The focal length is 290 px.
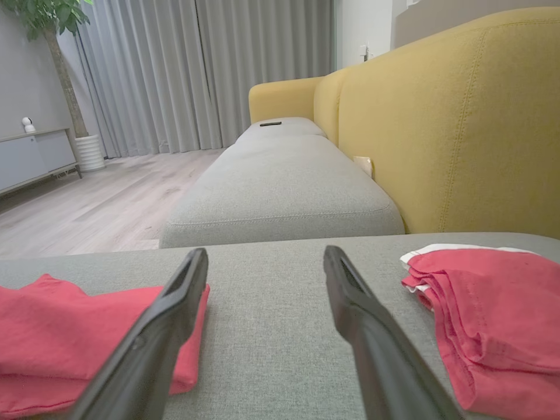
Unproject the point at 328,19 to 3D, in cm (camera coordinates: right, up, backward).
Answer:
(52.8, 207.7, -331.5)

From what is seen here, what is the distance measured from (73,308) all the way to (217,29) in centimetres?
380.3

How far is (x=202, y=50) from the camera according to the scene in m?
3.400

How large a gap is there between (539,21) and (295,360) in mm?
611

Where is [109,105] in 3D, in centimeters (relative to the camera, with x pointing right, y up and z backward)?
(-215.6, 132.6, -359.2)

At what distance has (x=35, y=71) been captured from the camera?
2678 mm

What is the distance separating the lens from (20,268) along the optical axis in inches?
16.46

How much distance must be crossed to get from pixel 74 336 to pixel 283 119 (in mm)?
2408

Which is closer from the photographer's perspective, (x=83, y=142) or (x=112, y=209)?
(x=112, y=209)

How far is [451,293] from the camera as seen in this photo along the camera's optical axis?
0.738 feet

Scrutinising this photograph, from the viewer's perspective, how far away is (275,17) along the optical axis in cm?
330.3

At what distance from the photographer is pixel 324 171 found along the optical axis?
829 millimetres

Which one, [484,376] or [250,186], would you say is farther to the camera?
[250,186]

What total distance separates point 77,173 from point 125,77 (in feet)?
4.375

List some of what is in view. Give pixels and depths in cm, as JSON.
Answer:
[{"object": "yellow backrest", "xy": [472, 116], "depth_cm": 49.6}, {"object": "red garment", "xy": [39, 333], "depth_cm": 19.4}]

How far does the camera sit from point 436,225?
58.6 centimetres

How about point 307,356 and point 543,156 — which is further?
point 543,156

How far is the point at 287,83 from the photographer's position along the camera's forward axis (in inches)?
110.11
